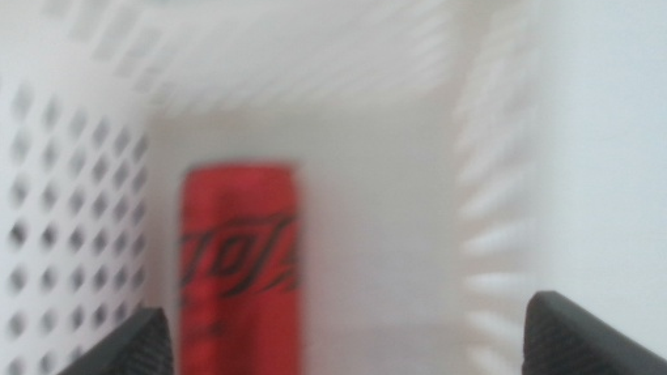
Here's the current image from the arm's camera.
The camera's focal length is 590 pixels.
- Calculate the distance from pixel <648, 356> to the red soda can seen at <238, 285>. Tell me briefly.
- roughly 16.9 centimetres
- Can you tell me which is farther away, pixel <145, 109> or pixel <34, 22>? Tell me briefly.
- Probably pixel <145, 109>.
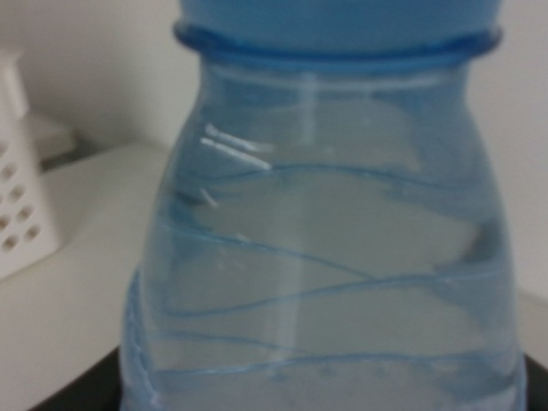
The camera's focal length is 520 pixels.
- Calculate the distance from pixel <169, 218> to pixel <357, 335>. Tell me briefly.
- roughly 13.7 centimetres
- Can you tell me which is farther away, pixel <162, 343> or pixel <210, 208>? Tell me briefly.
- Probably pixel <210, 208>.
